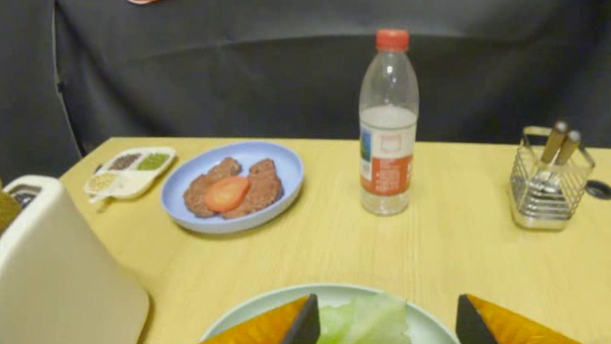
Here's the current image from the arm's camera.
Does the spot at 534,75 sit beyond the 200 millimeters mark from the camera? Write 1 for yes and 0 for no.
1
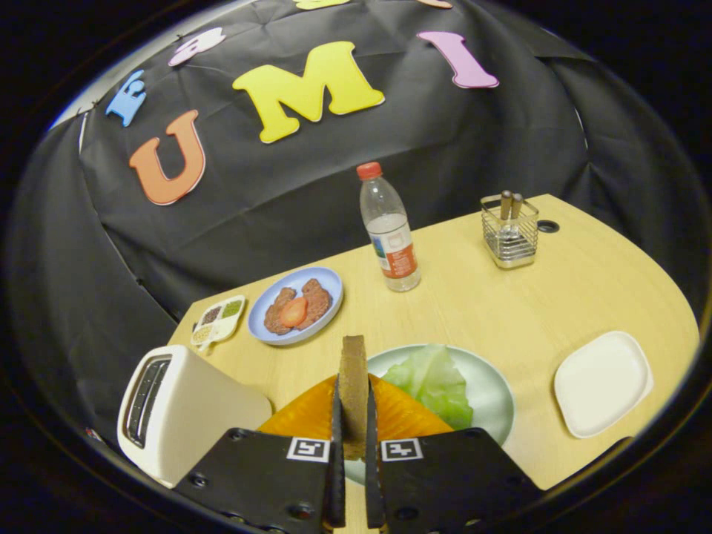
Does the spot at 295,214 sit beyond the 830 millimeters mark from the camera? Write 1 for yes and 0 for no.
0
